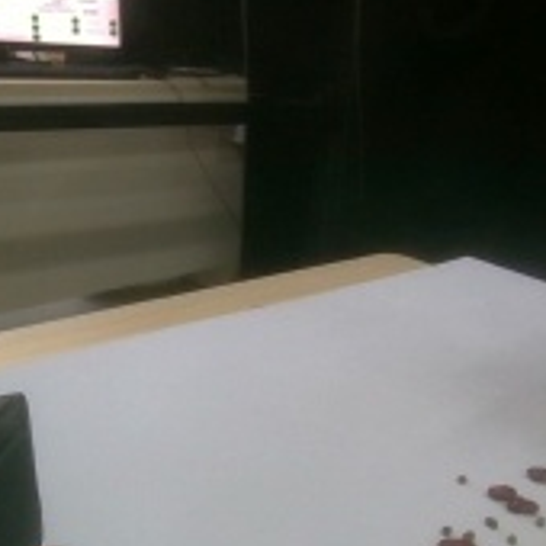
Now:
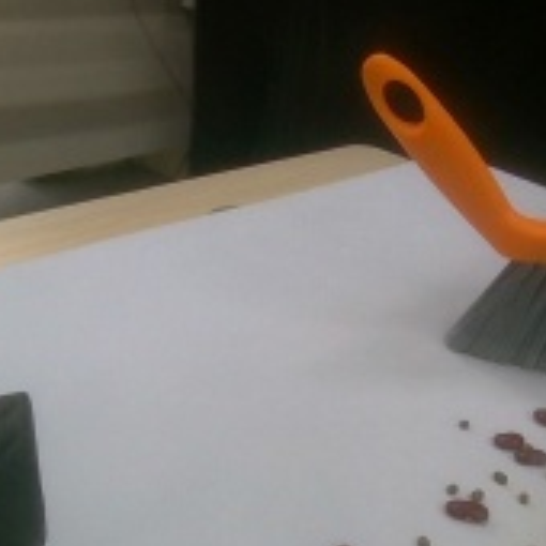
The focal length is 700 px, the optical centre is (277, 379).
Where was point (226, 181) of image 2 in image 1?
[263, 285]
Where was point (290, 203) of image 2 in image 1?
[318, 301]
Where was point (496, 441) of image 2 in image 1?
[490, 493]
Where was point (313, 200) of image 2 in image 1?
[338, 298]
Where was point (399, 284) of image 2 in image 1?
[412, 366]
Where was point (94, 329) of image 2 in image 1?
[140, 400]
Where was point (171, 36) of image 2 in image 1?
[224, 168]
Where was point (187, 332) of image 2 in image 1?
[220, 403]
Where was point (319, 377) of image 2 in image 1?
[333, 440]
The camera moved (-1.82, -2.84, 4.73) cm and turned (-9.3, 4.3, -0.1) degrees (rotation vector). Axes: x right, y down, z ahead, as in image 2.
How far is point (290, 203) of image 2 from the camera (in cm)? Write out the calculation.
Same point in image 1: (318, 301)
Lens distortion: small
Without the rotation = (318, 301) rotated by (9.3, -4.3, 0.1) degrees = (266, 183)
Shift in x = 266 - 290 = -24 px
Pixels from centre = 266 - 277 = -11 px
Depth = (focal length × move right - pixels from centre × move ahead) / shift = (700 × (-1.82) - (-11) × 4.73) / (-24) = (-1274 - (-52.03)) / (-24) = -1221.97 / (-24) = 50.9 cm
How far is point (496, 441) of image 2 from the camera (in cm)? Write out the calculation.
Same point in image 1: (490, 493)
Lens distortion: small
Without the rotation = (490, 493) rotated by (9.3, -4.3, 0.1) degrees = (431, 378)
Shift in x = 431 - 496 = -65 px
Pixels from centre = 431 - 277 = 154 px
Depth = (focal length × move right - pixels from centre × move ahead) / shift = (700 × (-1.82) - 154 × 4.73) / (-65) = (-1274 - 728.42) / (-65) = -2002.42 / (-65) = 30.8 cm
